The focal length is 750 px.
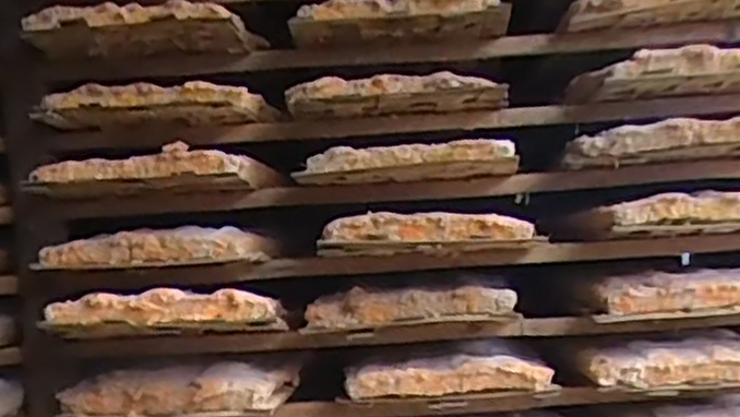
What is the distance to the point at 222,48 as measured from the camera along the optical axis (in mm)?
838

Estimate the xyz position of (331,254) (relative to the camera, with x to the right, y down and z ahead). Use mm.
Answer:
(-40, 48, 775)

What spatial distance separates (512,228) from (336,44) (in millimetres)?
291

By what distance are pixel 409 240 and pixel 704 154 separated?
0.336 m

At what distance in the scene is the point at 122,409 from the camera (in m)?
0.761

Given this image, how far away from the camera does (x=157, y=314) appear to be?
2.423ft

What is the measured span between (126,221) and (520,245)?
438mm

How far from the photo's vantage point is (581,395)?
2.602 feet

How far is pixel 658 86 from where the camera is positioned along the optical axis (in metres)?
0.812

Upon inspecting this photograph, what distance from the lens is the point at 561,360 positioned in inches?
33.13

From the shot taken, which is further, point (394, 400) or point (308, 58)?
point (308, 58)

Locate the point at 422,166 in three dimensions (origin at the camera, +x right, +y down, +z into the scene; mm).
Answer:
(55, -44, 781)

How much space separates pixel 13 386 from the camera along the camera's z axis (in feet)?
2.736

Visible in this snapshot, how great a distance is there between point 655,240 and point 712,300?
83 mm

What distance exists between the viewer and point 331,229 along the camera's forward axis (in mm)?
770

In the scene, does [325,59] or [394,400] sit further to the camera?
[325,59]

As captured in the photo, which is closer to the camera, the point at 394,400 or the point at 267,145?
the point at 394,400

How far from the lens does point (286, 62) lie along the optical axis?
0.880m

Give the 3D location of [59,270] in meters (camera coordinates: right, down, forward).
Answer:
(-0.321, 0.064, 0.774)

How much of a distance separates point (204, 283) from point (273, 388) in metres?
0.136

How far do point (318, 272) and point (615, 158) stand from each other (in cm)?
34.5
